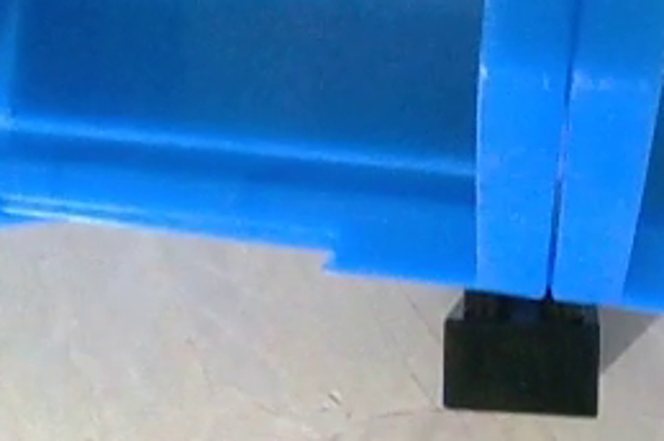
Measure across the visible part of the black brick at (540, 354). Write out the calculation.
True size ≈ 3.1 cm
Edge pixels: (445, 349), (599, 358)
Apparent size = √((599 − 445)² + (358 − 349)²) = 154 px
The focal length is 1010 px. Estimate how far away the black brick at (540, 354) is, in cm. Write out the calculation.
Distance from the camera = focal length × true size ÷ apparent size = 1010 × 3.1 ÷ 154 = 20.3 cm
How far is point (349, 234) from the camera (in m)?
0.185
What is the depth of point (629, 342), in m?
0.231
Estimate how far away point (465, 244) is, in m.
0.181
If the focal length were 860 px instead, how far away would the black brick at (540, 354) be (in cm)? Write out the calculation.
Distance from the camera = focal length × true size ÷ apparent size = 860 × 3.1 ÷ 154 = 17.3 cm
